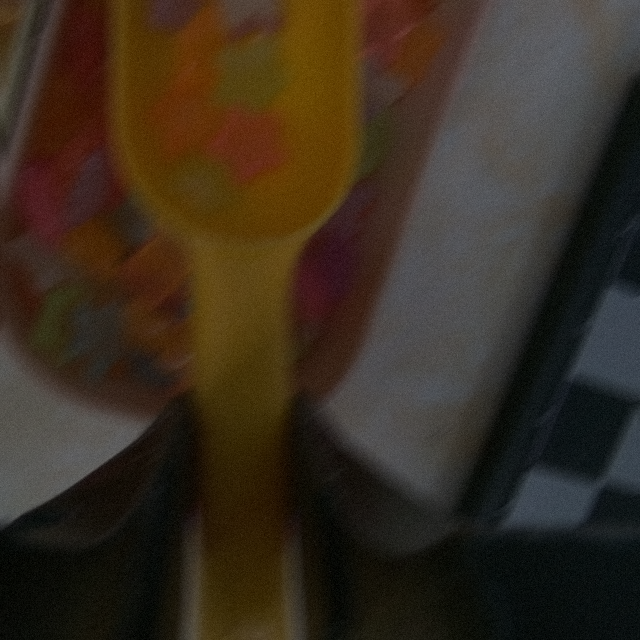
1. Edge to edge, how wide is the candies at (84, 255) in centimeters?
1.5 cm
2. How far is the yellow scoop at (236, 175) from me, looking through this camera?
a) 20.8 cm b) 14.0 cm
b) 14.0 cm
